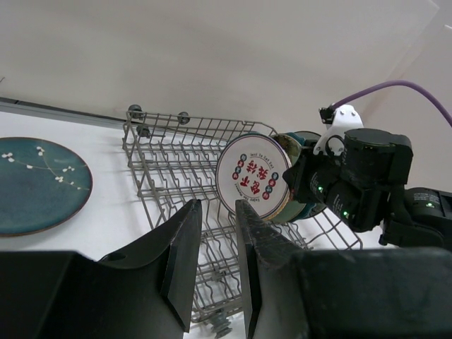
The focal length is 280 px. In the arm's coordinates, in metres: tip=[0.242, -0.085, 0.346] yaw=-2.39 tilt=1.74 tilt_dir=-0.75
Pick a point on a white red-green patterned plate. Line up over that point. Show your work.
White red-green patterned plate: pixel (253, 162)
Spot straight below the gripper: below the image
Offset right in the image ≈ 0.140 m
Offset up in the image ≈ 0.322 m
Image right, in the arm's axes = (cos(yaw), sin(yaw)) = (cos(-2.39), sin(-2.39)) = (-0.731, -0.683)
Image up, in the arm's axes = (-sin(yaw), cos(yaw)) = (0.683, -0.731)
Move = offset right × image right + offset up × image up = 0.140 × (-0.731, -0.683) + 0.322 × (0.683, -0.731) = (0.118, -0.331) m
Goal = tip + move = (0.242, -0.085) + (0.118, -0.331) = (0.360, -0.416) m
Length of the move = √(0.118² + (-0.331)²) = 0.351 m
Lined up before moving (within 0.02 m)? 0.351 ≥ 0.02, so no
